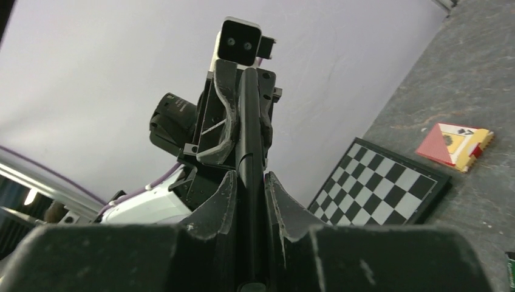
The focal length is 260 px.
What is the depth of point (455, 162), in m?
0.367
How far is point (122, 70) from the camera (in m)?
0.702
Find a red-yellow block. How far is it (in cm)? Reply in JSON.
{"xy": [455, 145], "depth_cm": 38.7}
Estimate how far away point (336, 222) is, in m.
0.554
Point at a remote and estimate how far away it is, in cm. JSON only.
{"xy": [249, 134], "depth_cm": 15.2}
